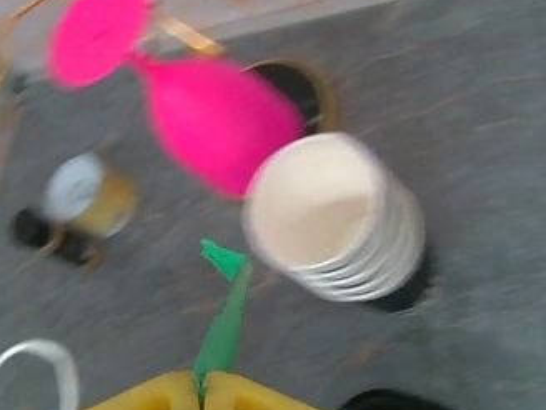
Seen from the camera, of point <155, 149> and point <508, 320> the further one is point <155, 149>.
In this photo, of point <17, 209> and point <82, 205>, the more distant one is point <17, 209>.
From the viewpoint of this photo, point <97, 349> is 26 inches away.
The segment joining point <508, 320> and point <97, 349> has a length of 16 inches.
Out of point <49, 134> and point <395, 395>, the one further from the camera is point <49, 134>.
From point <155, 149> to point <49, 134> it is 8 inches.
